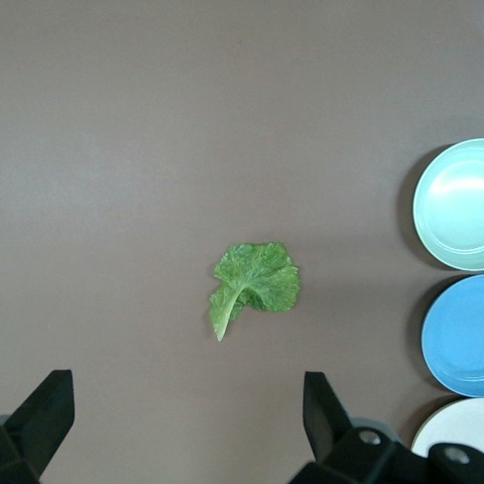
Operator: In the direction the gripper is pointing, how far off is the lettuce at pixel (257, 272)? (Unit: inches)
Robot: 17.3 inches
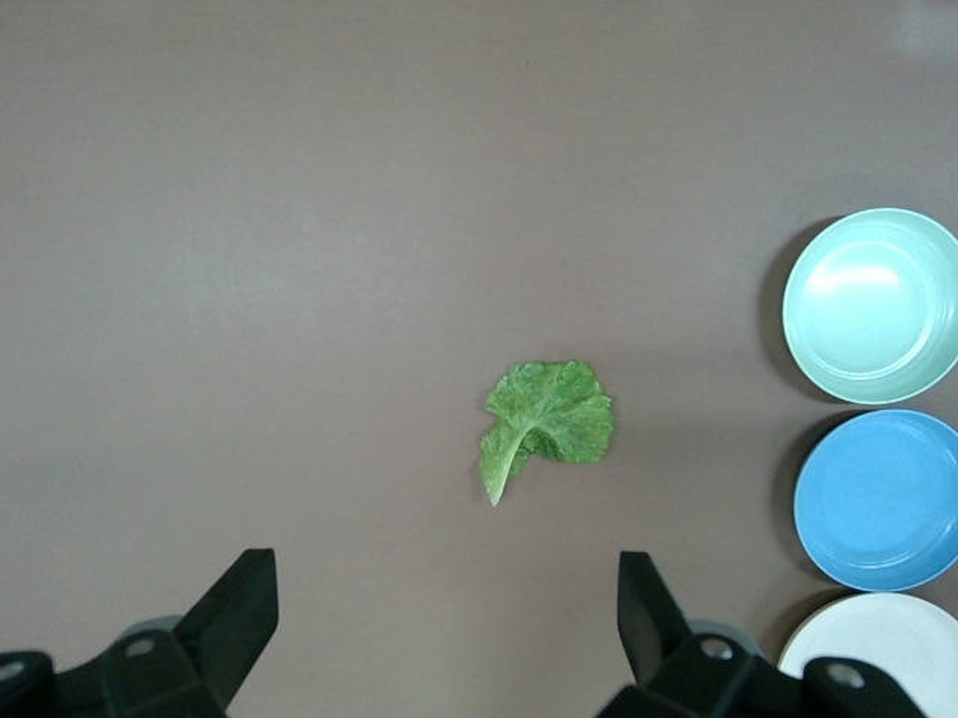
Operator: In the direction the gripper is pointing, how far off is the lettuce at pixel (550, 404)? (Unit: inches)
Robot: 17.3 inches
